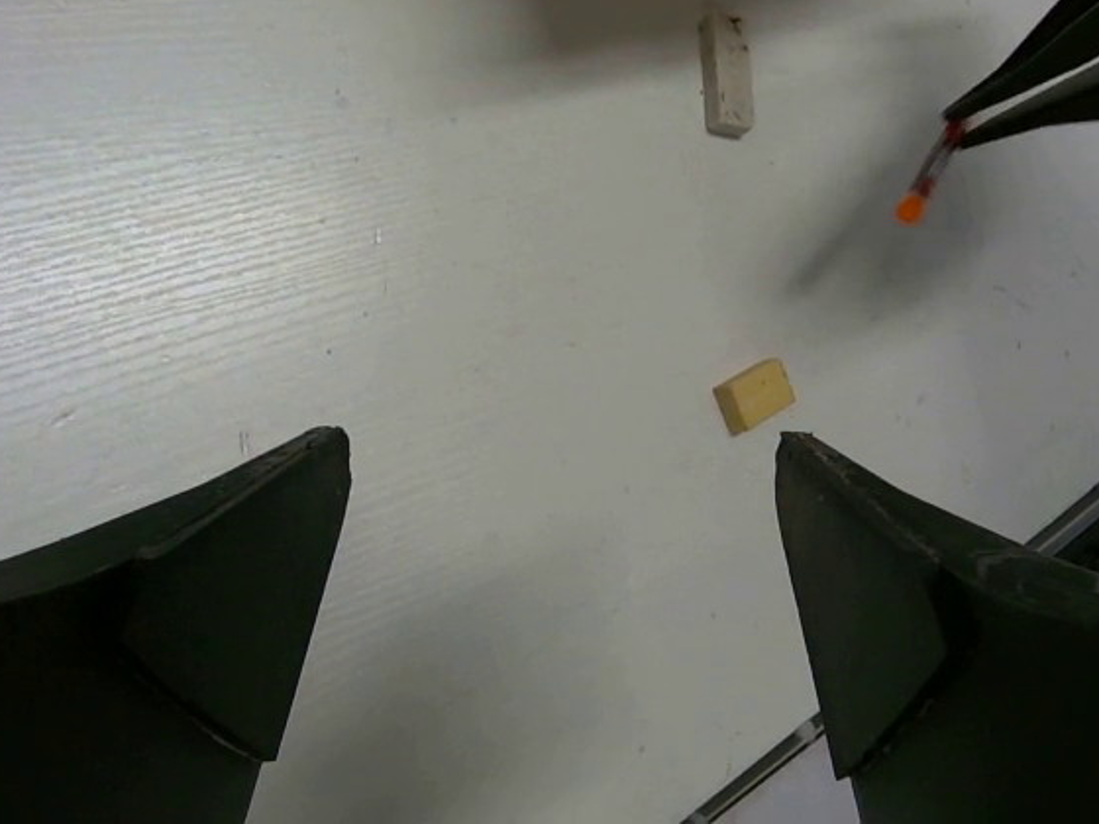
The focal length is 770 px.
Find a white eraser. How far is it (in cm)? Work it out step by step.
Pixel: (725, 48)
Edges: (723, 14), (731, 135)
Size in pixels = sqrt((731 - 723)**2 + (135 - 14)**2) = 121 px
True size ~ 5.6 cm
Depth = focal length * true size / size in pixels = 770 * 5.6 / 121 = 35.6 cm
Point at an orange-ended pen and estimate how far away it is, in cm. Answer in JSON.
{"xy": [939, 155], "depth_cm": 34.0}
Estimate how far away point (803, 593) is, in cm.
13.0
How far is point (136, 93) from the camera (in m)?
0.24
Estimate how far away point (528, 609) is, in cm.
28.5
